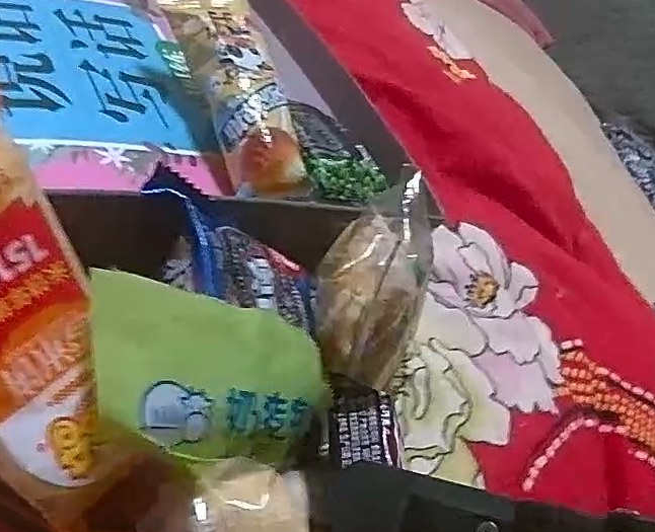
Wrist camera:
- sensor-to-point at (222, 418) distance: 12.7 cm.
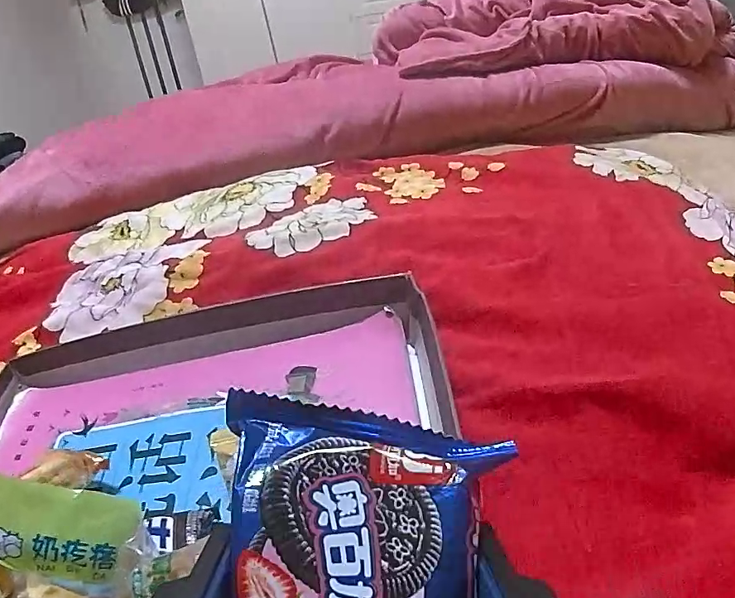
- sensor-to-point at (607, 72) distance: 65.5 cm.
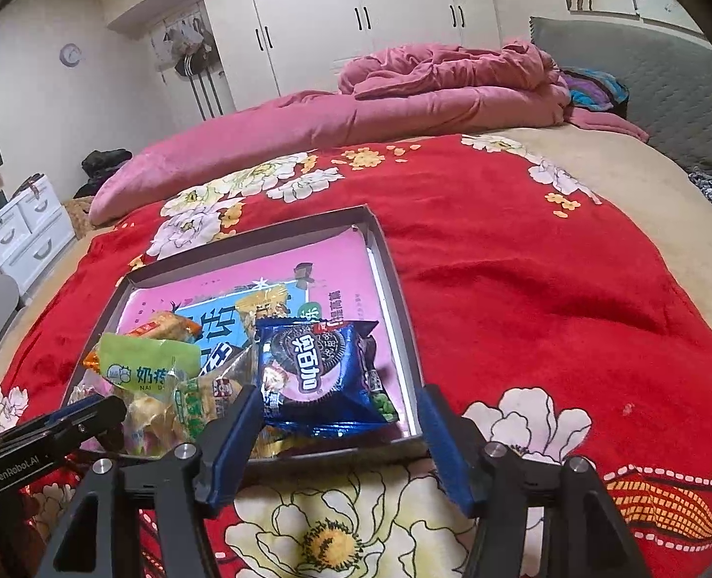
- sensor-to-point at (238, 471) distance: 7.8 cm.
